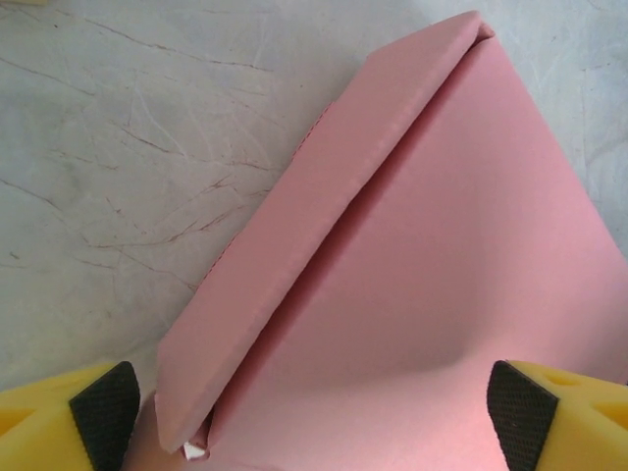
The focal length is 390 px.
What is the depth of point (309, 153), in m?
0.10
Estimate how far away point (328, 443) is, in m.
0.09
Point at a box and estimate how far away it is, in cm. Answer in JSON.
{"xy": [432, 255], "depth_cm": 8.6}
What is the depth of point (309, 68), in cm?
10.9
